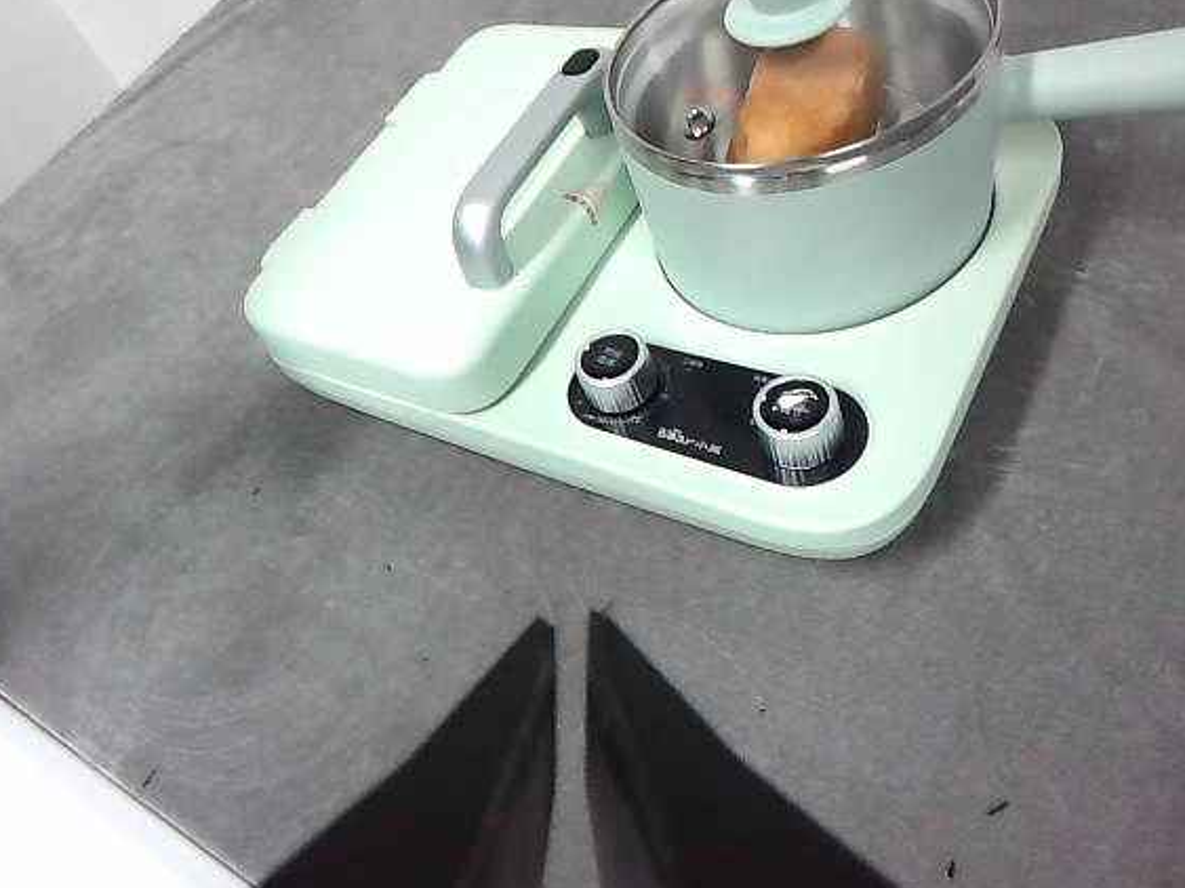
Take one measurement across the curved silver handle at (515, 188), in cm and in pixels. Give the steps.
Actual size ≈ 12.9 cm
Endpoints: (463, 270), (604, 51)
Apparent size = sqrt((604 - 463)^2 + (270 - 51)^2) = 260 px
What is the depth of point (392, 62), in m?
0.78
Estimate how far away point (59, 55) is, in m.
1.47
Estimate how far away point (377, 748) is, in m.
0.41
